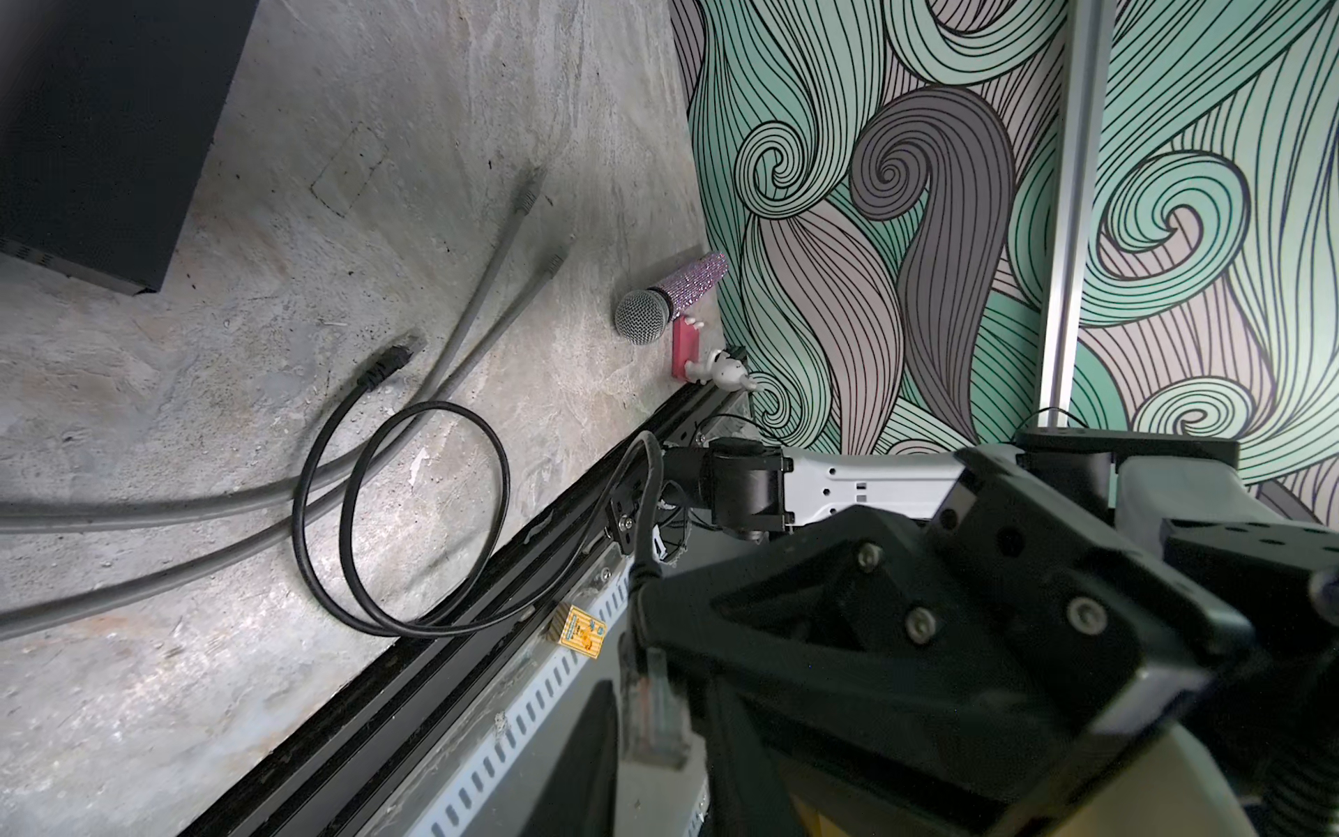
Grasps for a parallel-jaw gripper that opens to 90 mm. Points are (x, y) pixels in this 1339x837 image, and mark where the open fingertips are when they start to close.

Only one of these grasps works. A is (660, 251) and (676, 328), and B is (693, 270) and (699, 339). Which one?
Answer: A

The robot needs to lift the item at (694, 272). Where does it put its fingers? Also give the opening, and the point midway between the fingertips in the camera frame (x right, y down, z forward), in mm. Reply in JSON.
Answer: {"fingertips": [[658, 257], [674, 326]], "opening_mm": 73, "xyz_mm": [8, -145, 531]}

